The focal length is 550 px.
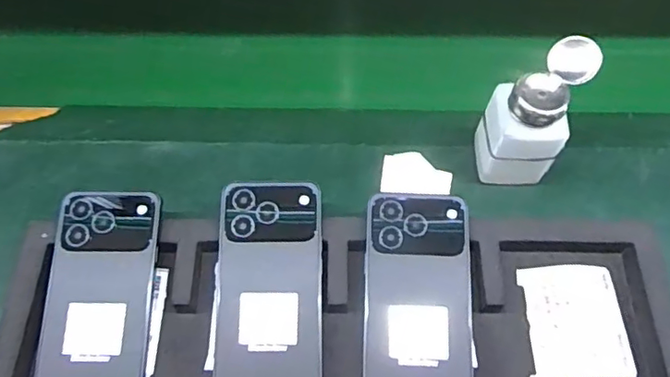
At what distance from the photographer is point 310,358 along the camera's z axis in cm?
38.5

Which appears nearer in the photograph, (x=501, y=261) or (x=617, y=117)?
(x=501, y=261)

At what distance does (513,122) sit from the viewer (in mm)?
413

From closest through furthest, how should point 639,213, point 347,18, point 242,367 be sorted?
point 242,367 < point 639,213 < point 347,18

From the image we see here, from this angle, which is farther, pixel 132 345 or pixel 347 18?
pixel 347 18

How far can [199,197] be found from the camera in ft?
1.550

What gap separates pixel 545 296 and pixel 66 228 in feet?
1.196

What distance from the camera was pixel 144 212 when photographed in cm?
41.5

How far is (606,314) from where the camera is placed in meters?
0.411

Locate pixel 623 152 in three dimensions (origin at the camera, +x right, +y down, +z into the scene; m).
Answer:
(0.250, -0.031, 0.483)

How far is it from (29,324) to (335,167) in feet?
0.868

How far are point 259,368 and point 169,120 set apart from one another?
245 millimetres

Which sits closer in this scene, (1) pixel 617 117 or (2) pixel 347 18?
(1) pixel 617 117

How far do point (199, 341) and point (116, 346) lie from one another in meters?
0.057

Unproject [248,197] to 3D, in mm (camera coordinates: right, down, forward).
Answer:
(-66, 7, 416)

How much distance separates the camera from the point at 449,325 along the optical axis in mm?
388

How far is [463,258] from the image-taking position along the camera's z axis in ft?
1.335

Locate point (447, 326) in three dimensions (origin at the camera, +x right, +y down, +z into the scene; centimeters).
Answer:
(8.0, 9.8, 38.8)

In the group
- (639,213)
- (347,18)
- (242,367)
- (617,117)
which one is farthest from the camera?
(347,18)

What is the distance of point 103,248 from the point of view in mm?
405

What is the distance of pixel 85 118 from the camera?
500 millimetres

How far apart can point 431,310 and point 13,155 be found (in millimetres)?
380
